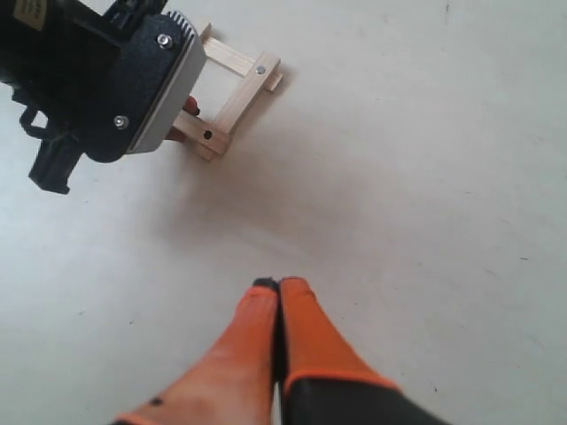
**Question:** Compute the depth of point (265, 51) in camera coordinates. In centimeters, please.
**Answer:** Point (265, 51) sits about 38.9 cm away.

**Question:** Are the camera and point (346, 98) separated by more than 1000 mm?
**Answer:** No.

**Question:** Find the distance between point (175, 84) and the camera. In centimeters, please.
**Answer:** Roughly 21.7 cm from the viewpoint.

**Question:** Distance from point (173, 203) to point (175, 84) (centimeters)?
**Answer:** ~16.2 cm

